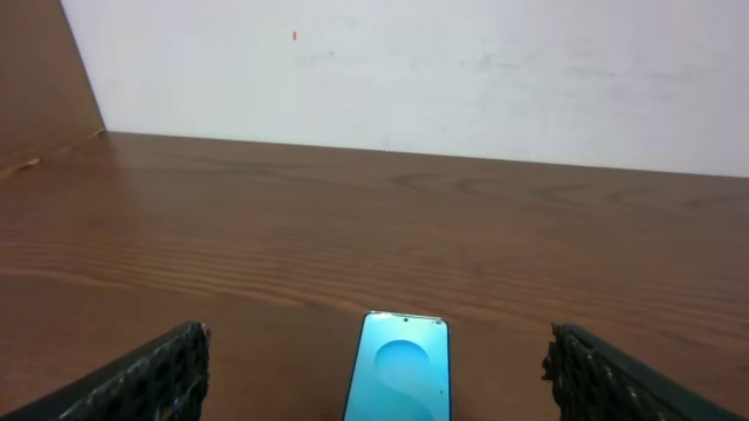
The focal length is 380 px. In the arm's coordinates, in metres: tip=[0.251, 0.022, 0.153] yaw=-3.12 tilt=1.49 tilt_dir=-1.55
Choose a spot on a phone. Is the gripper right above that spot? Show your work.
Phone: pixel (399, 375)
Where the gripper would land: below the image
Gap right in the image ~ 0.022 m
Gap up in the image ~ 0.106 m
Image right, in the arm's axes = (cos(yaw), sin(yaw)) = (cos(-3.12), sin(-3.12)) = (-1.000, -0.022)
Image up, in the arm's axes = (-sin(yaw), cos(yaw)) = (0.022, -1.000)
Move = gap right * image right + gap up * image up = 0.022 * (-1.000, -0.022) + 0.106 * (0.022, -1.000) = (-0.020, -0.106) m
Target = tip + move = (0.251, 0.022) + (-0.020, -0.106) = (0.231, -0.084) m
Distance to move = sqrt((-0.020)**2 + (-0.106)**2) = 0.108 m
Lined up (within 0.02 m)? 0.108 >= 0.02, so no
